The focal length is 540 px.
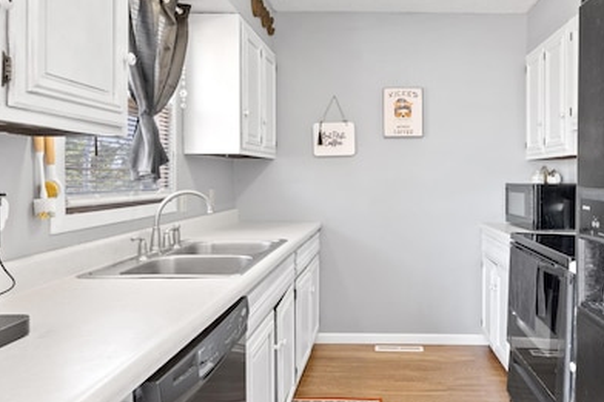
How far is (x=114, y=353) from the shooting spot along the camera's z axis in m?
1.09

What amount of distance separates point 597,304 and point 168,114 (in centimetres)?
232

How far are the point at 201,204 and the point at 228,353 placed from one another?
6.19 ft

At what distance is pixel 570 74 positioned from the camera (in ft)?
8.89

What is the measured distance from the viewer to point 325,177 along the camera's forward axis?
13.3 ft

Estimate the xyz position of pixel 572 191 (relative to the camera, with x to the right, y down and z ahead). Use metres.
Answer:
(1.64, -0.05, 3.07)

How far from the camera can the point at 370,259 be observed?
13.3 feet

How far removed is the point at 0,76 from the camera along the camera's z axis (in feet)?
3.66

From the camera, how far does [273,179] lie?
4112 millimetres

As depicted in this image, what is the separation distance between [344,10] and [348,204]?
4.79ft

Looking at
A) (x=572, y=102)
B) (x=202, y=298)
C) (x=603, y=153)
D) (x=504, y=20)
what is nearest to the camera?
(x=603, y=153)

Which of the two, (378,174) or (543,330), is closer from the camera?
(543,330)

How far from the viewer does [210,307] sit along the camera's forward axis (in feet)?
4.76

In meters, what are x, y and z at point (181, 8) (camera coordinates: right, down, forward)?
(-0.60, -0.98, 2.79)

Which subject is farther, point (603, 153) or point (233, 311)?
point (233, 311)

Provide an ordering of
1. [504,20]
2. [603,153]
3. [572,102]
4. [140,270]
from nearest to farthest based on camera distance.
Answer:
[603,153]
[140,270]
[572,102]
[504,20]

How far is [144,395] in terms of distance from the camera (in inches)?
43.4

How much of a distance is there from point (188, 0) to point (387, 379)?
8.01 feet

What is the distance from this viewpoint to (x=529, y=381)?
2.55 metres

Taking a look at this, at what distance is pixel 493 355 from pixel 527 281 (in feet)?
4.18

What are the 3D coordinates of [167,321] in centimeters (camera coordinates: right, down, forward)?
(-30, 27, 131)

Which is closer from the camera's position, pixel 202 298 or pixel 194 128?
pixel 202 298

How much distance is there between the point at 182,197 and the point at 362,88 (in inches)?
65.6
